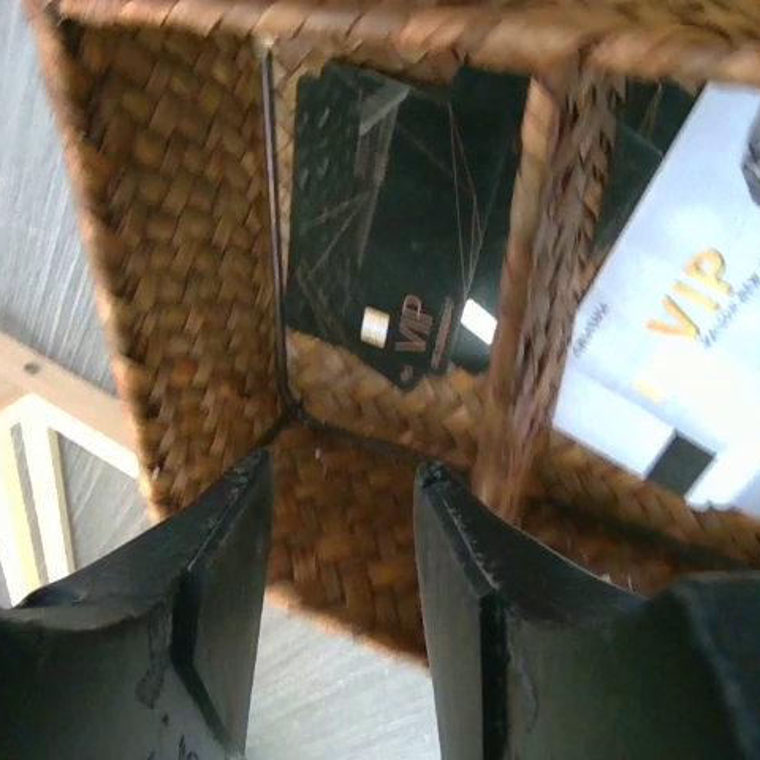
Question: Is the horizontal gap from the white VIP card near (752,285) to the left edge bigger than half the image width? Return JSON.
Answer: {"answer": "yes"}

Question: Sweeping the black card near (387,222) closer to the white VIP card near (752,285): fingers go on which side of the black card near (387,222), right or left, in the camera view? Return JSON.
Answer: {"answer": "left"}

